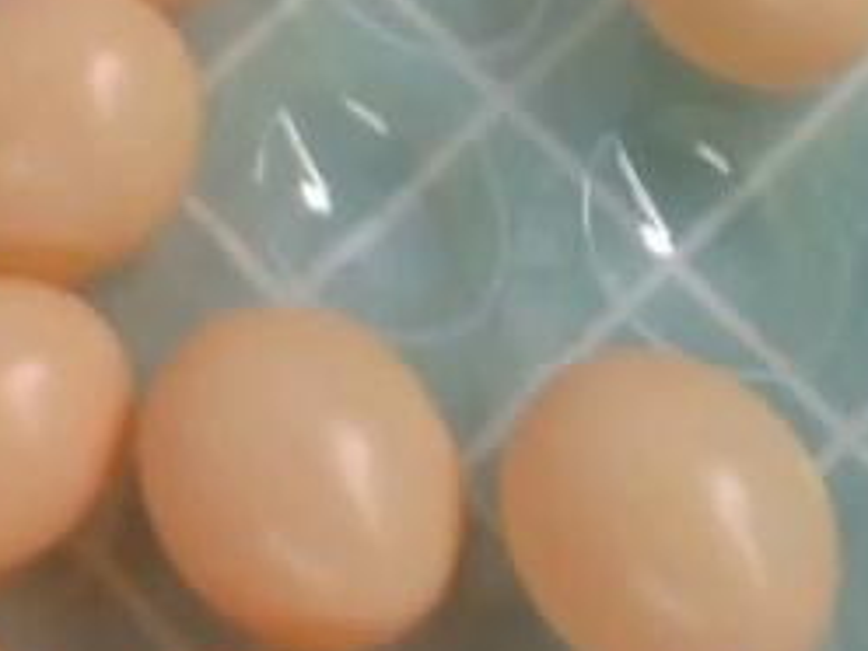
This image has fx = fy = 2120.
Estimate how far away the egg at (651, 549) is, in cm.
29.6
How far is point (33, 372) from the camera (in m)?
0.31
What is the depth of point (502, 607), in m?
0.33
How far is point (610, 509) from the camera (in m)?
0.29
